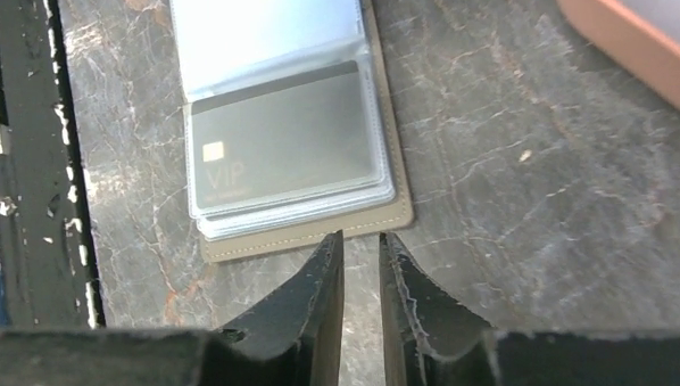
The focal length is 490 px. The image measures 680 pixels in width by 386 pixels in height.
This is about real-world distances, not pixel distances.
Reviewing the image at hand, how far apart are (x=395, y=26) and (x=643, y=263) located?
146 mm

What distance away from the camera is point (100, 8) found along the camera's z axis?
27.9cm

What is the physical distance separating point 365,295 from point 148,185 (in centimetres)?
12.8

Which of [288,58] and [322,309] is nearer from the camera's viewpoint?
[322,309]

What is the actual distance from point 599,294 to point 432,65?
0.391 feet

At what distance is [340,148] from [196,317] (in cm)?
11.3

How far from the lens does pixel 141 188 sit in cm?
26.3

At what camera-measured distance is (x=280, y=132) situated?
224 mm

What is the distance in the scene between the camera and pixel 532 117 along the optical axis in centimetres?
20.3

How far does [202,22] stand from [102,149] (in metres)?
0.090

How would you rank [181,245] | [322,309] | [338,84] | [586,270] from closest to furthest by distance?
[322,309] → [586,270] → [338,84] → [181,245]

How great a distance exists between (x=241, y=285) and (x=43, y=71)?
0.174m

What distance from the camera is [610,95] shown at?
0.638 feet

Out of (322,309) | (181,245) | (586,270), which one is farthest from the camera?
(181,245)

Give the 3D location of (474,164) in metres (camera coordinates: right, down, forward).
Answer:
(0.059, -0.012, 0.210)

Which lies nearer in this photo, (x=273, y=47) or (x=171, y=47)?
(x=273, y=47)

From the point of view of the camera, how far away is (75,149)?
0.916ft

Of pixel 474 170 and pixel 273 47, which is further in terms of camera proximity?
pixel 273 47

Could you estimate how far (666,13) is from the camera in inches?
6.98

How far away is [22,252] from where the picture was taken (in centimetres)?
28.6

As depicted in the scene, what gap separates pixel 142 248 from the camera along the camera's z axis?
26.0cm

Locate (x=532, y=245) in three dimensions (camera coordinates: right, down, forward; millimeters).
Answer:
(80, 22, 200)

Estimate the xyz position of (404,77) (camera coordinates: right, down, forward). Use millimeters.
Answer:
(30, -52, 222)
